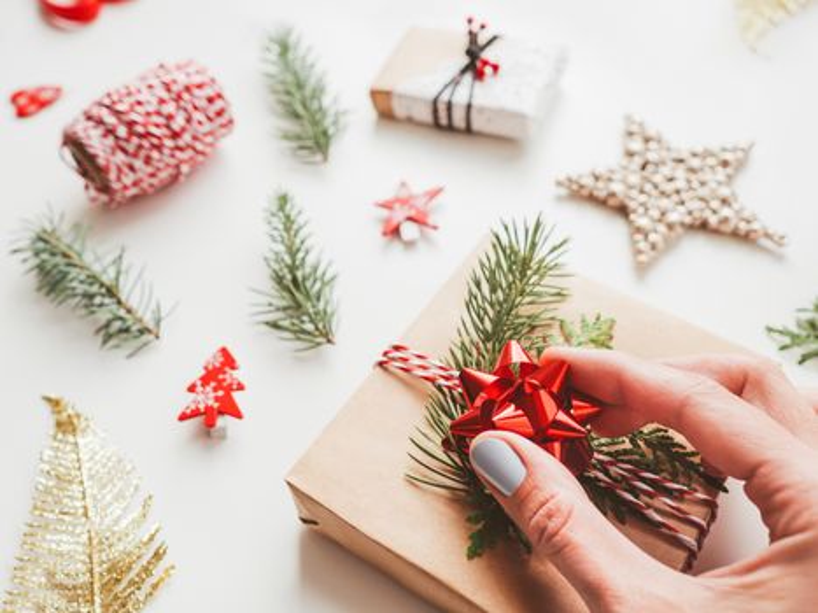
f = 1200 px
What's the range from the camera to the craft paper gift box seen at [487, 97]? -> 44.2 centimetres
Nearer to camera: the red bow seen at [528, 407], or the gold sequin star? -> the red bow
Which has the larger depth value, the spot at pixel [691, 403] or the spot at pixel [699, 249]? -> the spot at pixel [699, 249]
Is the spot at pixel [757, 95] farther from the camera than the spot at pixel [384, 450]? Return a boolean. -> true
How far is the twine spool from where the picture was taken? -> 42.1 centimetres
Not the pixel distance, the real one: how far is the twine spool seen at [148, 132] from the craft paper gift box seen at [487, 97]? -> 12.4 centimetres
Roughly how far is the red bow seen at [528, 407] from the gold sequin star seen at [671, 191] in the actual scene? -> 12.6 centimetres
